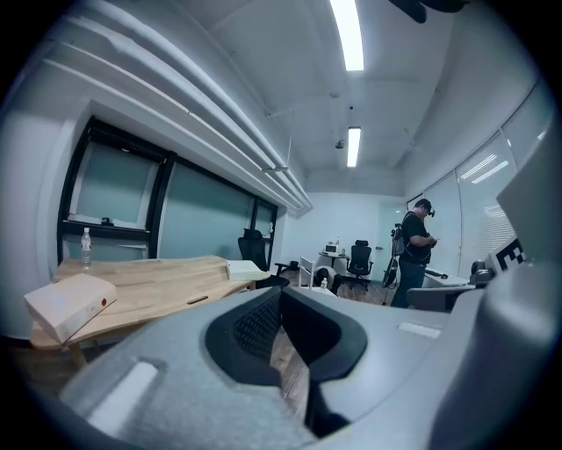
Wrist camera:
(1) How far from the spot at pixel [310, 154] is the spot at pixel [304, 275]? Answer in m. Just the number.
Solution: 3.2
(2) How far from the spot at pixel [208, 143] is the spot at pixel [250, 273]? Answer in m. Just the number.
Solution: 1.4
(3) How far from the spot at pixel [218, 129] is the spot at pixel [320, 183]? Answer in m. Just the number.
Solution: 3.7
(4) What distance separates the spot at pixel [320, 183] from the camera? Answer in m. Just the number.
Solution: 4.1
(5) Depth order question: does the spot at pixel [218, 129] come after the spot at pixel [310, 154] going away from the camera? Return a boolean.
Solution: False
